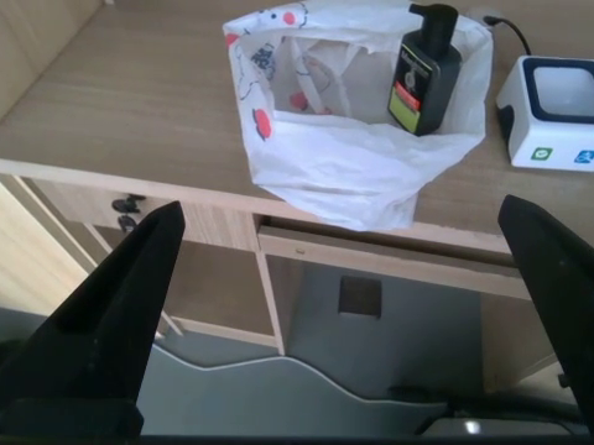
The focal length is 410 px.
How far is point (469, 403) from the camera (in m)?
0.985
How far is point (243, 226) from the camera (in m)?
0.516
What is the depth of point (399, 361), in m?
1.040
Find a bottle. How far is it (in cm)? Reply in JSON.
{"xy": [430, 57], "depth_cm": 39.9}
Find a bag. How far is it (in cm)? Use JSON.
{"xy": [339, 161], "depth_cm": 35.5}
